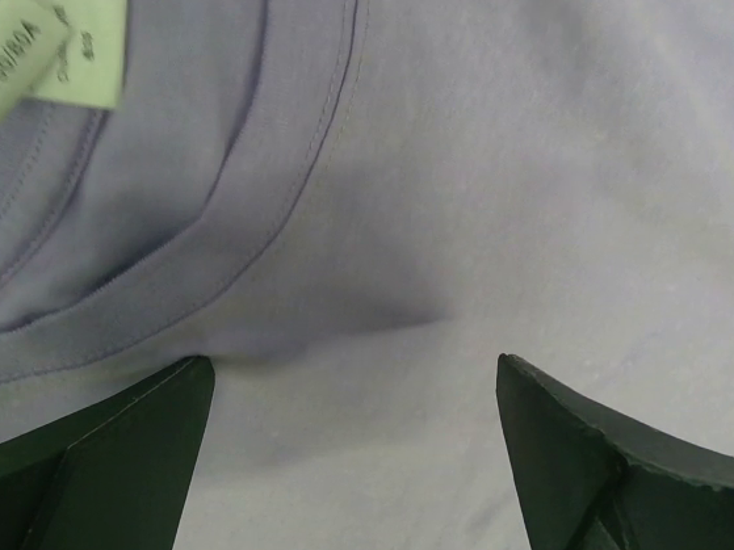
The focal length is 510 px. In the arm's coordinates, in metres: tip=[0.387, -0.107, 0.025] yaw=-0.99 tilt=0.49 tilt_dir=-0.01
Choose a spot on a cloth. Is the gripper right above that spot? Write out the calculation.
Cloth: pixel (490, 158)
Spot straight below the gripper: (340, 338)
Error right in the image ≈ 0.046 m
Error up in the image ≈ 0.054 m
Image right, in the arm's axes = (cos(yaw), sin(yaw)) = (cos(-0.99), sin(-0.99)) = (0.549, -0.836)
Image up, in the arm's axes = (-sin(yaw), cos(yaw)) = (0.836, 0.549)
Move = error right × image right + error up × image up = 0.046 × (0.549, -0.836) + 0.054 × (0.836, 0.549) = (0.070, -0.009) m
New position = tip + move = (0.387, -0.107) + (0.070, -0.009) = (0.457, -0.116) m
Distance to move = √(0.070² + (-0.009)²) = 0.071 m
Lined up (within 0.02 m)? 0.071 ≥ 0.02, so no
